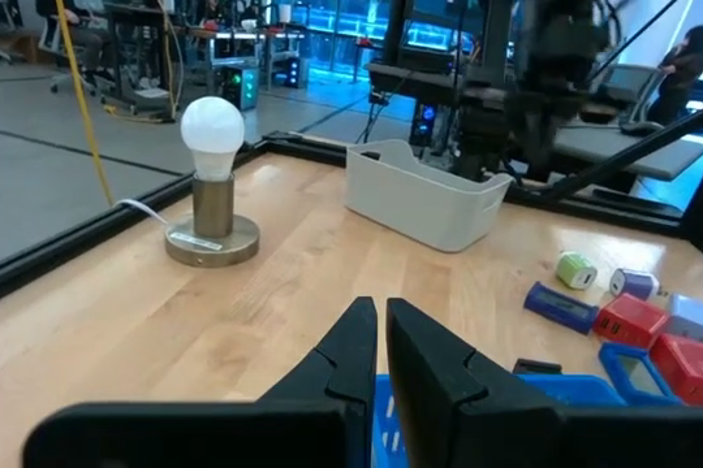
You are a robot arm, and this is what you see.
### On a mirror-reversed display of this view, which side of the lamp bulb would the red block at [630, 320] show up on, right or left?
Left.

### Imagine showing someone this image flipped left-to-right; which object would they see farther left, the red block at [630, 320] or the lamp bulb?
The red block.

